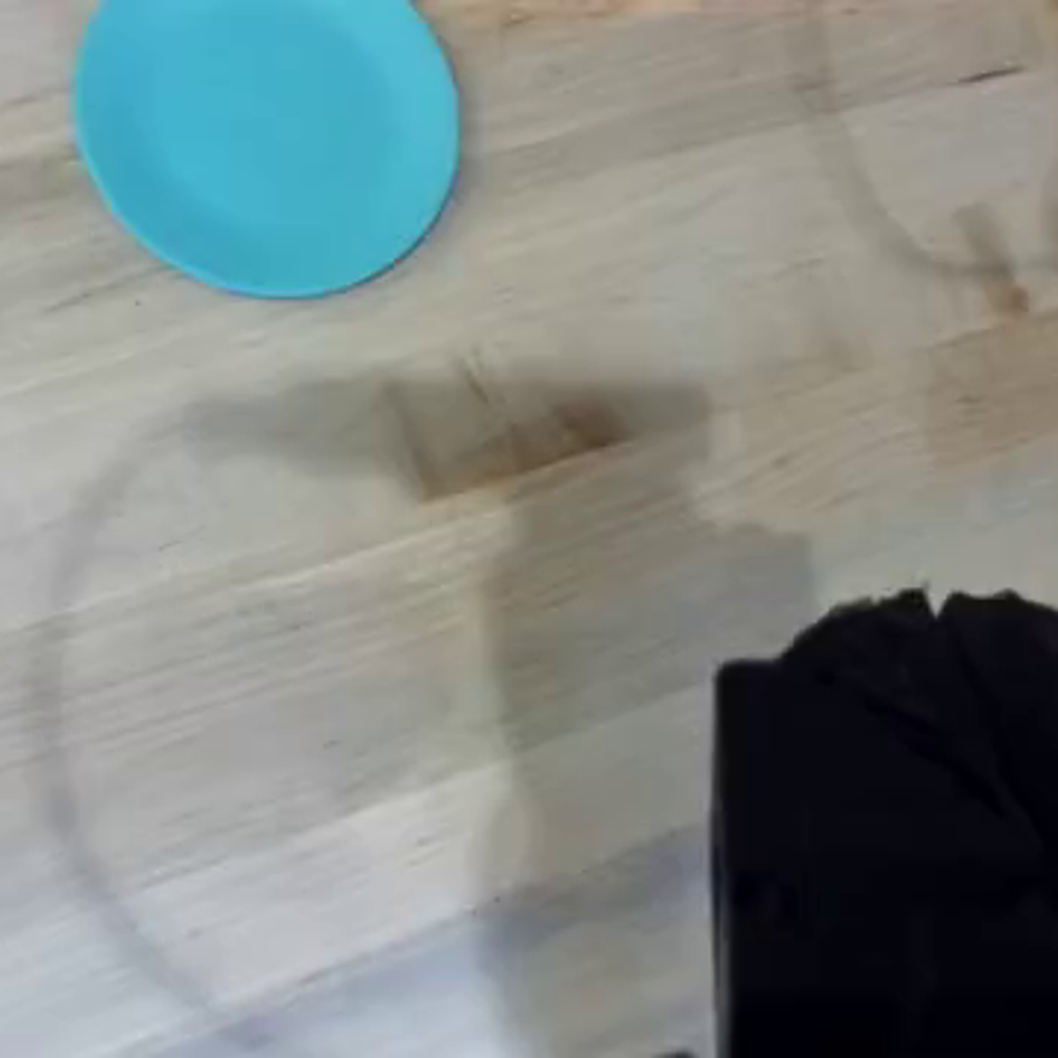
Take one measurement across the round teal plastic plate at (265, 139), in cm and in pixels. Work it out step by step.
Real size ~ 11.4 cm
Edge pixels: (77, 149), (456, 149)
Apparent size = 456 - 77 = 379 px
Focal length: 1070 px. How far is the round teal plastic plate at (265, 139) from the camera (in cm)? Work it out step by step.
Distance = focal length * real size / apparent size = 1070 * 11.4 / 379 = 32.2 cm
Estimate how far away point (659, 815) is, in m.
0.381
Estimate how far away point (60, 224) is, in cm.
33.3
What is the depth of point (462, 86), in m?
0.360
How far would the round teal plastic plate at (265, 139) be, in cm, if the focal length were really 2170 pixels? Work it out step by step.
Distance = focal length * real size / apparent size = 2170 * 11.4 / 379 = 65.3 cm
